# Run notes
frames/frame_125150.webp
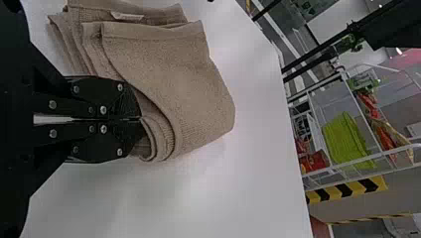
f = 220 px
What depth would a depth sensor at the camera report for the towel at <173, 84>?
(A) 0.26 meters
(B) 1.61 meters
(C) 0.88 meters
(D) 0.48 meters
(A)
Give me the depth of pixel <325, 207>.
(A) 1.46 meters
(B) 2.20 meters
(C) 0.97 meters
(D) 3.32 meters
(B)
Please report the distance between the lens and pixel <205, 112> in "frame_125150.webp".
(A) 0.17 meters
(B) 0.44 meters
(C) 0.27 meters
(C)
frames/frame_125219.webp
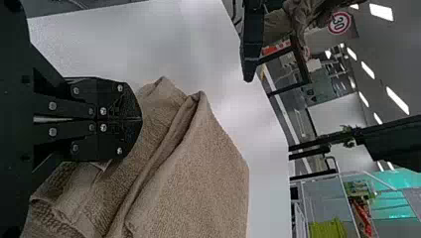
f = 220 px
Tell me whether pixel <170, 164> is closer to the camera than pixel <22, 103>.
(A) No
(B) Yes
(A)
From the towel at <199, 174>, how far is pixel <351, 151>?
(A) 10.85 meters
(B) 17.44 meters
(A)
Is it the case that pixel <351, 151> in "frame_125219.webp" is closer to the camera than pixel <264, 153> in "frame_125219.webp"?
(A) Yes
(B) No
(B)
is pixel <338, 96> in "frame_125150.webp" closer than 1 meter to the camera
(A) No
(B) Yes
(A)
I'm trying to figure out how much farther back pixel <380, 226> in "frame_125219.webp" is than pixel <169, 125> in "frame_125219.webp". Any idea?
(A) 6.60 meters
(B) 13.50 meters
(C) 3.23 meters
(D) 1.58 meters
(D)
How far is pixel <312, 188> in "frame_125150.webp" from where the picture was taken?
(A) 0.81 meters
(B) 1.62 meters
(B)
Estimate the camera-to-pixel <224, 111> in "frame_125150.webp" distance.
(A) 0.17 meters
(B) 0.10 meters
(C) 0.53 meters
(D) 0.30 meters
(D)
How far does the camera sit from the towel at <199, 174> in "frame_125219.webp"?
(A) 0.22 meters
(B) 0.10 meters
(A)
